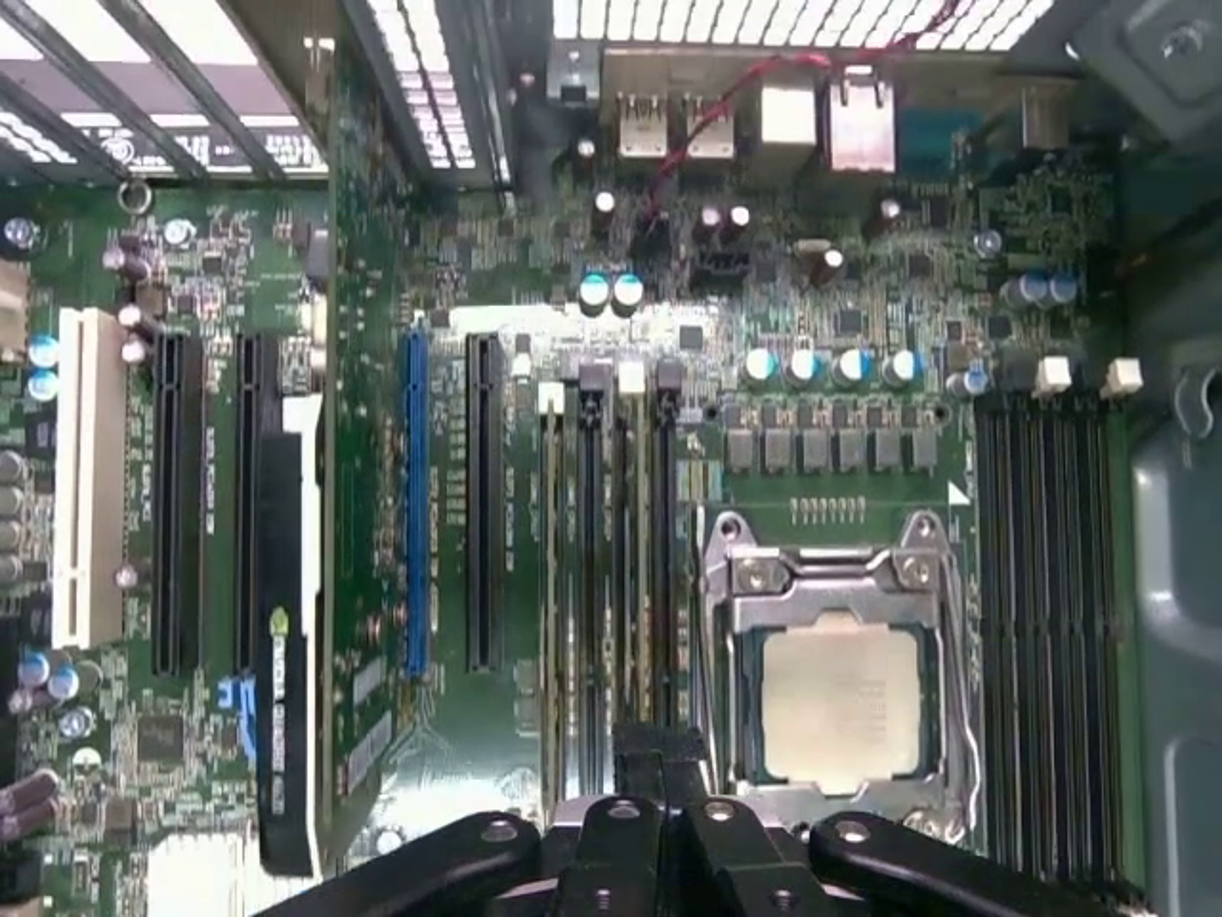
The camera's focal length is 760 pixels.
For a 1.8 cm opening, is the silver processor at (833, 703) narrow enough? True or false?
False

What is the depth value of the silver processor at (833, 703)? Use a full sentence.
The silver processor at (833, 703) lies at roughly 20.3 cm from the camera.

